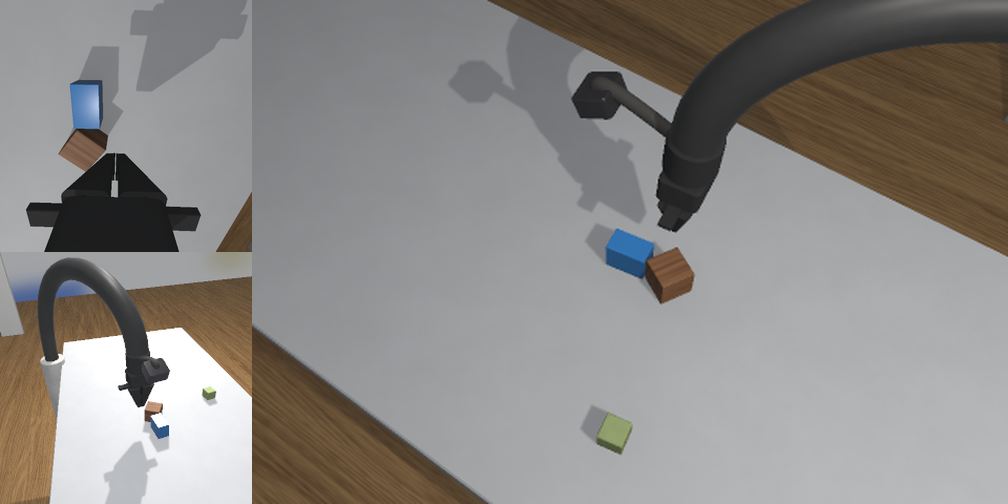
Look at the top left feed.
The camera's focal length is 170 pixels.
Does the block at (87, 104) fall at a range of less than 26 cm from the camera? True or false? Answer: true
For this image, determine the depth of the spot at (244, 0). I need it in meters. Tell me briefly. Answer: In camera coordinates, the spot at (244, 0) has a depth of 0.168 m.
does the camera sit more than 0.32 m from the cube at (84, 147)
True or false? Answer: false
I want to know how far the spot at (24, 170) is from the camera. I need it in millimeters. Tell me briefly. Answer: The camera sees the spot at (24, 170) at a depth of 231 mm.
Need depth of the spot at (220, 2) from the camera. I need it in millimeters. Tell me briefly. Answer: The depth of the spot at (220, 2) is 167 mm.
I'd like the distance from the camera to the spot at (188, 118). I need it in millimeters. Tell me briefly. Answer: Seen from the camera, the spot at (188, 118) lies at a depth of 211 mm.
